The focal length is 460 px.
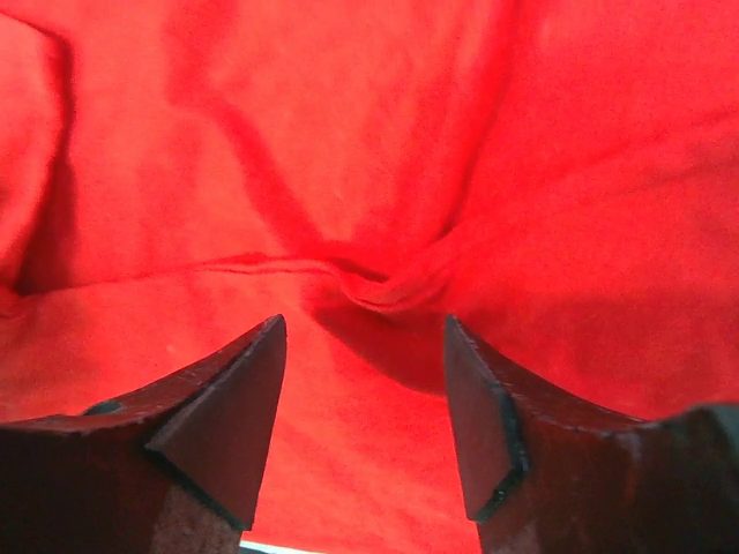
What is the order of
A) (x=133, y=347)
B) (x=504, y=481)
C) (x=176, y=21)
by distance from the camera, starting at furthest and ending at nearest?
(x=133, y=347)
(x=176, y=21)
(x=504, y=481)

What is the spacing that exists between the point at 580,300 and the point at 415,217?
60 millimetres

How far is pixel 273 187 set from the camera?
167 millimetres

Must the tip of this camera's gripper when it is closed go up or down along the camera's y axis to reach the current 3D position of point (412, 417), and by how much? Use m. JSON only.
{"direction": "down", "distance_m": 0.036}

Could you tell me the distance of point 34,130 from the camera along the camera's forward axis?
194 millimetres

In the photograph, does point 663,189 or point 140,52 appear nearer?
point 663,189

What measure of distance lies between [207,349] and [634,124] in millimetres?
178

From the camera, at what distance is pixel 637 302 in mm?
139

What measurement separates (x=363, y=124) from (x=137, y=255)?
11.7 cm

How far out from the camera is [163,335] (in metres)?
0.201

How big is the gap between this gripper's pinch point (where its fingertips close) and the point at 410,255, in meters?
0.031

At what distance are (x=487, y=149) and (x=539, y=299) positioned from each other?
0.051m

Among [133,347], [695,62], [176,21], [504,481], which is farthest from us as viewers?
[133,347]

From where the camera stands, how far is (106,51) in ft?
0.572

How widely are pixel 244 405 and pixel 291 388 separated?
0.278 feet

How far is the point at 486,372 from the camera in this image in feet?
0.317

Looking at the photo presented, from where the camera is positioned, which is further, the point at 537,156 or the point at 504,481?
the point at 537,156

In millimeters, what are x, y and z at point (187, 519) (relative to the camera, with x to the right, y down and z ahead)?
(-33, 42, 77)

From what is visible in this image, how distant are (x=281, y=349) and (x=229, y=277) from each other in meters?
0.054

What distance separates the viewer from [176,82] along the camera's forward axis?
16.8 cm

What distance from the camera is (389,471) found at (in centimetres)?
18.6

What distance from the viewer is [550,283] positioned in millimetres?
146

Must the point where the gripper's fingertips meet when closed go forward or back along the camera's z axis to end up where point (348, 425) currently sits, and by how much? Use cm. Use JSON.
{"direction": "forward", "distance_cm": 3.6}

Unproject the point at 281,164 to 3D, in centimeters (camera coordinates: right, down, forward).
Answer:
(-3.5, -4.0, 16.3)

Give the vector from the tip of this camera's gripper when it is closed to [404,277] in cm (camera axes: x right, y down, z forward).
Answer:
(1.4, -1.8, 0.4)

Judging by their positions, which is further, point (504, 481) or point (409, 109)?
point (409, 109)

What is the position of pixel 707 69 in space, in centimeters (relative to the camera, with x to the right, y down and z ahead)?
(8.6, -5.4, 11.8)
